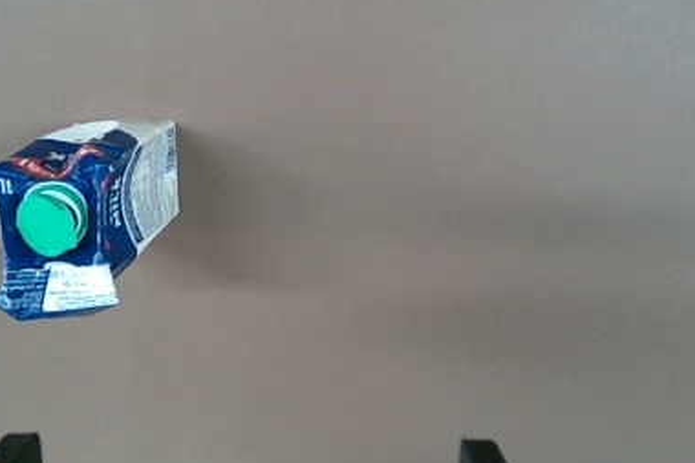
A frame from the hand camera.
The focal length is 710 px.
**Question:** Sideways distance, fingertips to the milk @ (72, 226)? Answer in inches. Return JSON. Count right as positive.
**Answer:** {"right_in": -3.7}

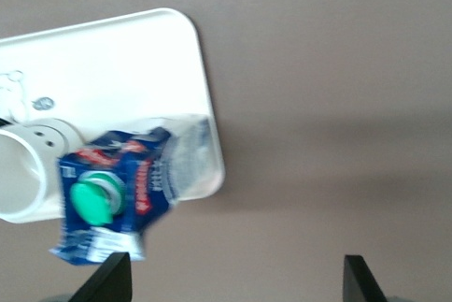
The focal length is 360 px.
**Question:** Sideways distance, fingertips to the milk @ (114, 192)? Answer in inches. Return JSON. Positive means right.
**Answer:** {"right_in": -3.5}

